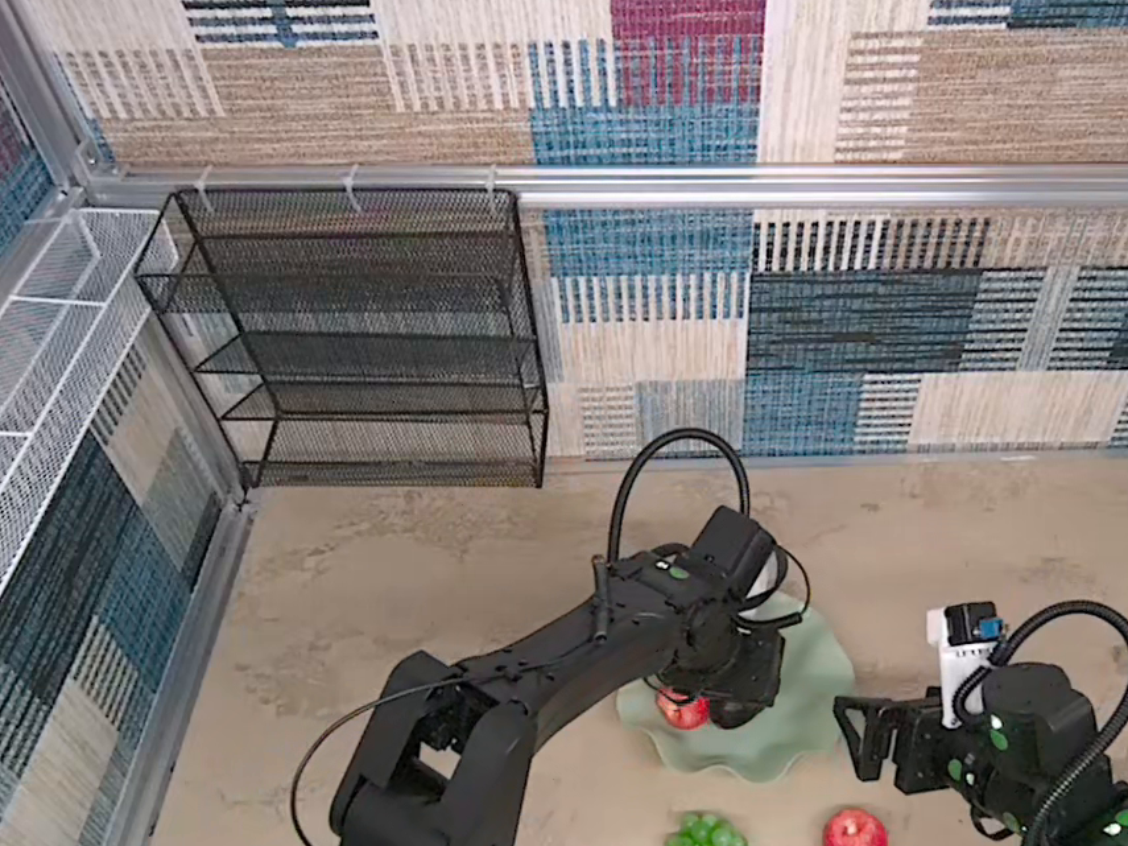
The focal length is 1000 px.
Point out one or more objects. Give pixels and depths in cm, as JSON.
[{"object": "black wire shelf rack", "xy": [343, 338], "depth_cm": 112.9}]
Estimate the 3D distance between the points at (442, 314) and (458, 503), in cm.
22.4
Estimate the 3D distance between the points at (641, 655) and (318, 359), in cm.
66.8
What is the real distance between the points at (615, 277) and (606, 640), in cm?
55.7
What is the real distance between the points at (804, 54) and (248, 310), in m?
0.633
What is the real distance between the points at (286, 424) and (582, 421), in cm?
35.0
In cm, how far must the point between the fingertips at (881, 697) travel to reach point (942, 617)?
12.1
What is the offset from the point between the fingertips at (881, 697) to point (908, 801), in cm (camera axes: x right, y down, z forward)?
4.5, 11.3, 9.9
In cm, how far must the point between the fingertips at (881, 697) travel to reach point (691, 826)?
20.7
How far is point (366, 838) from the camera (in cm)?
56.5
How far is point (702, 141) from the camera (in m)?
0.952
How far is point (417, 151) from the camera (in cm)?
95.1
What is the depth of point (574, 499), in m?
1.203
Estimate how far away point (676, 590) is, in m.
0.717
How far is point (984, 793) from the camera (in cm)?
70.8
